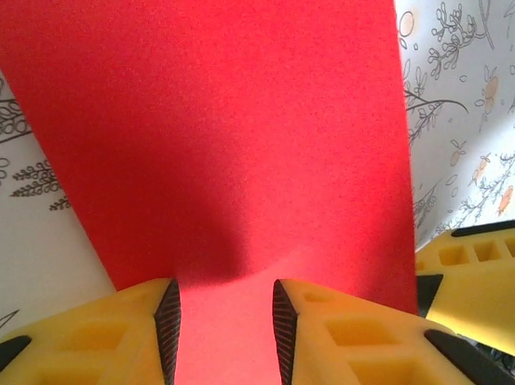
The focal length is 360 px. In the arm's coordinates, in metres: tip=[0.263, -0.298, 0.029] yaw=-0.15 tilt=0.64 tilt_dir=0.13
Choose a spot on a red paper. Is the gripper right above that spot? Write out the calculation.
Red paper: at (205, 85)
Spot straight below the gripper: (211, 281)
Gap right in the picture ≈ -0.001 m
Gap up in the picture ≈ 0.053 m
Picture right, in the arm's axes = (cos(yaw), sin(yaw)) = (cos(-0.15), sin(-0.15)) = (0.989, -0.149)
Picture up, in the arm's axes = (-sin(yaw), cos(yaw)) = (0.149, 0.989)
Move = gap right × picture right + gap up × picture up = -0.001 × (0.989, -0.149) + 0.053 × (0.149, 0.989) = (0.007, 0.053) m
New position = tip + move = (0.263, -0.298) + (0.007, 0.053) = (0.270, -0.245) m
Length of the move = √(0.007² + 0.053²) = 0.053 m
Lined up (within 0.02 m)? 0.053 ≥ 0.02, so no
